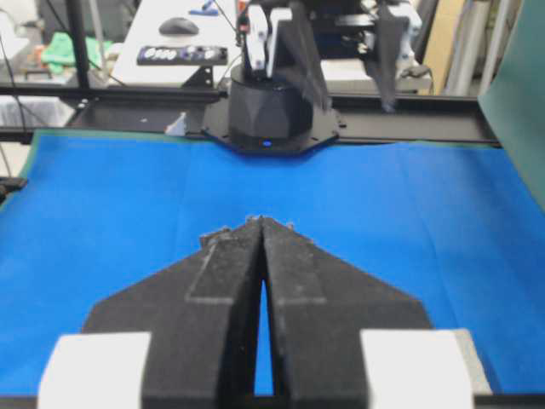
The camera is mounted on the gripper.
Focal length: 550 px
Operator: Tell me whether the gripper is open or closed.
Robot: The gripper looks closed, with its fingertips together.
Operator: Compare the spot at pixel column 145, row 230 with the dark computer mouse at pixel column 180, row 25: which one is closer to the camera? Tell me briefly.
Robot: the spot at pixel column 145, row 230
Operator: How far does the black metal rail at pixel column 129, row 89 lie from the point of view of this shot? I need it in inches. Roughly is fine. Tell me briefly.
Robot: About 38 inches from the camera.
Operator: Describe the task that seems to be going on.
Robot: No clear task is under way; the gripper is just held over a mostly bare work surface.
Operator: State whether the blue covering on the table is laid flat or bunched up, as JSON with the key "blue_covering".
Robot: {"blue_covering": "flat"}
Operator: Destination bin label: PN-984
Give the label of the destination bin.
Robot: The destination bin is labelled PN-984.
